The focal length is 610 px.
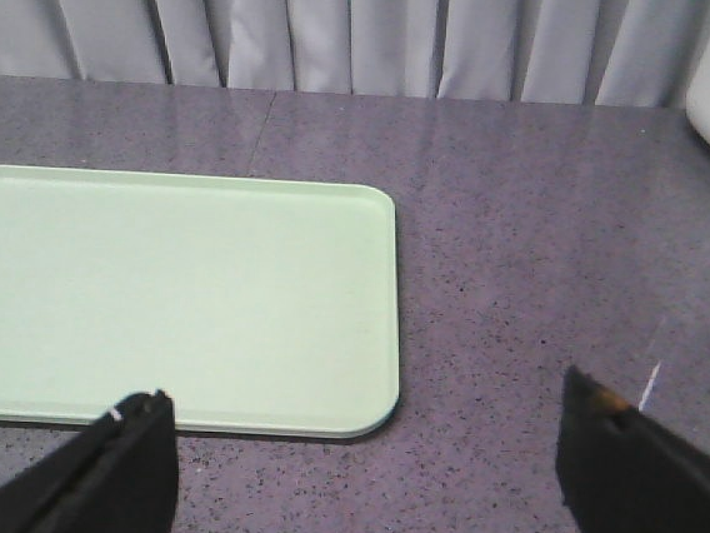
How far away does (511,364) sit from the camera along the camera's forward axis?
39.3 cm

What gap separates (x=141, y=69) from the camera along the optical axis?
728 mm

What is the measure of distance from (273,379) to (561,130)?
0.457 metres

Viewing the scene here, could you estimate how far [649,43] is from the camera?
0.677 metres

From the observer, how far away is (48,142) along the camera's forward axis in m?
0.607

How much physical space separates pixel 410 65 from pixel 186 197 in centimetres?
32.4

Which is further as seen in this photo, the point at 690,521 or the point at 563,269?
the point at 563,269

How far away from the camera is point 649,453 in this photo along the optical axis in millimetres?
85

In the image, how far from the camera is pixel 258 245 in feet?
1.574

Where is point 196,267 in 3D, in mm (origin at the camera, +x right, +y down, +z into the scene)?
(-117, 0, 455)

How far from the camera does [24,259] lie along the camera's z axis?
45.3cm

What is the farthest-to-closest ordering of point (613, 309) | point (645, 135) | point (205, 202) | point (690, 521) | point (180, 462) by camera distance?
point (645, 135), point (205, 202), point (613, 309), point (180, 462), point (690, 521)

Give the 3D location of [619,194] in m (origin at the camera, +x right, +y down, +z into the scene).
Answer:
(0.241, -0.065, 0.565)

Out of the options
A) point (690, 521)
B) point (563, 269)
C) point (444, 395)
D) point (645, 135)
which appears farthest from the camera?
point (645, 135)

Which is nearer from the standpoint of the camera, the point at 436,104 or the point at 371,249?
the point at 371,249

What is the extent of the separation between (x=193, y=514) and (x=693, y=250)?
42.2 centimetres

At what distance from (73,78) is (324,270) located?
1.563 ft

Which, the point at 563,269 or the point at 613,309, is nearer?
the point at 613,309

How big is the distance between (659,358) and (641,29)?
0.425 meters

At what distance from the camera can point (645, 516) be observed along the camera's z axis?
85 mm

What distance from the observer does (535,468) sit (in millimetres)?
334

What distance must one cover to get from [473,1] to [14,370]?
1.800 ft

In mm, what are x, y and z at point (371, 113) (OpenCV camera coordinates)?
(19, -171, 688)
